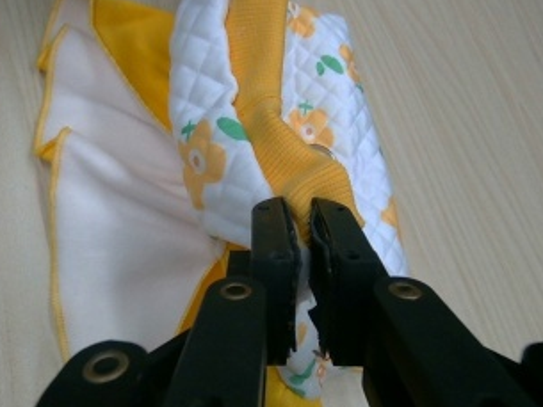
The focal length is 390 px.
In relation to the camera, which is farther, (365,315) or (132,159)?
(132,159)

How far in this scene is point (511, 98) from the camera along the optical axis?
32.6cm

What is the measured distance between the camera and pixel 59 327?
0.517ft

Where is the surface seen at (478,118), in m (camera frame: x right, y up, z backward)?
(0.160, 0.066, -0.301)

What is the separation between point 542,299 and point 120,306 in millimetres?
271

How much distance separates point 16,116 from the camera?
0.176 metres

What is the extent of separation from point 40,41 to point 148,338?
156mm

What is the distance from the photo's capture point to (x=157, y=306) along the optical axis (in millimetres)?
173

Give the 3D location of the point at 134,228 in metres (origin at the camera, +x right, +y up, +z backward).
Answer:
(-0.064, -0.012, -0.180)

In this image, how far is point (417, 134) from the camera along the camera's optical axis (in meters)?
0.271

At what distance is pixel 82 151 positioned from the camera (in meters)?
0.182

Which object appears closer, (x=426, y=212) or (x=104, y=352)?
(x=104, y=352)

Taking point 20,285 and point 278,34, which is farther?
point 20,285

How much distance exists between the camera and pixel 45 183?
0.566 ft

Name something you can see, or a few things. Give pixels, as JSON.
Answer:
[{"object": "orange band", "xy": [280, 127]}]

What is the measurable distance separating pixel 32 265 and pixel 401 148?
0.730 ft

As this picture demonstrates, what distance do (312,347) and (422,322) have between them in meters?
0.052

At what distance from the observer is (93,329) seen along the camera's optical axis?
0.162m
